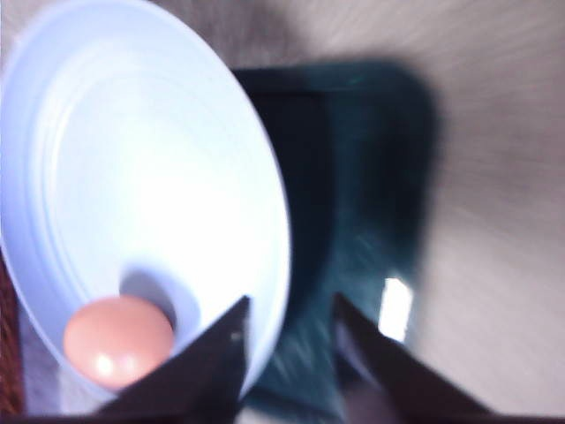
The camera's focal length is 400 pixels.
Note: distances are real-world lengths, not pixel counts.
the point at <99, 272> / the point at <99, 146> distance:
76 millimeters
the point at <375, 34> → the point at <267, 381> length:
166 millimeters
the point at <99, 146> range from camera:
221 millimeters
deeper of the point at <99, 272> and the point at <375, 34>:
The point at <99, 272>
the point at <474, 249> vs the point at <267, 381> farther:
The point at <267, 381>
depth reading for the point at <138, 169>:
212 millimeters
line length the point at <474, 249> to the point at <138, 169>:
166 millimeters
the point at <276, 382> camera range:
197 millimeters
